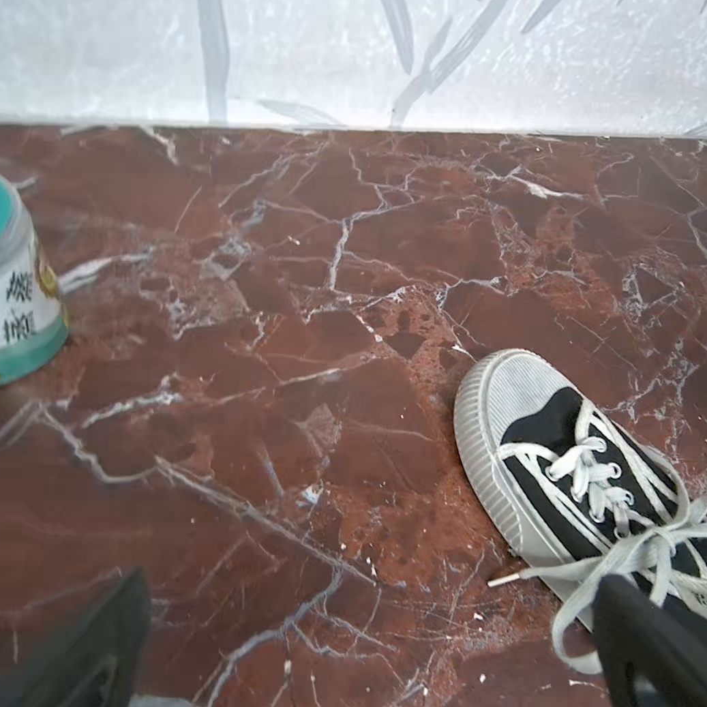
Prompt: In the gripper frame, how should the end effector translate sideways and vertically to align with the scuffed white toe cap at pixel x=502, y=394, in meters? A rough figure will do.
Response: It's 0.09 meters to the right and 0.07 meters down.

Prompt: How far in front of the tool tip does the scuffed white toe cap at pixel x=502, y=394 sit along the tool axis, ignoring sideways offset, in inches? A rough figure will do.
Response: 7 inches from the fingertips.

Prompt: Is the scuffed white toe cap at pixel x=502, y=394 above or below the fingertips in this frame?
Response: The scuffed white toe cap at pixel x=502, y=394 appears above the fingertips in the frame.

